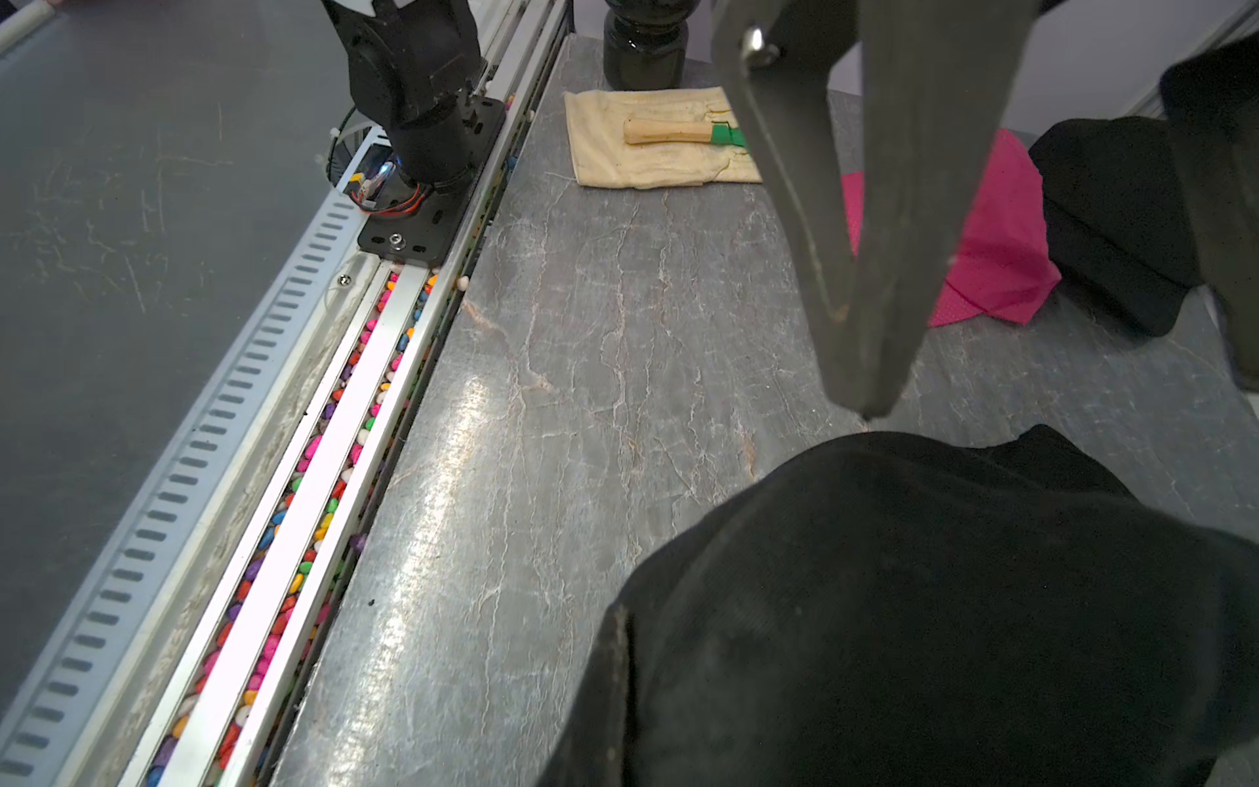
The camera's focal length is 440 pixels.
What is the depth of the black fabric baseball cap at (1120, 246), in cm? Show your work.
Actual size ≈ 20.6 cm
Edge pixels: (1096, 120), (1137, 330)
Size in pixels = √((1137 − 1096)² + (330 − 120)²) = 214 px
Depth = focal length × actual size / size in pixels = 440 × 20.6 / 214 = 42.4 cm
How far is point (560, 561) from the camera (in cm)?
29.2
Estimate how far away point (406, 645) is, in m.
0.265
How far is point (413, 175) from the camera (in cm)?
38.1
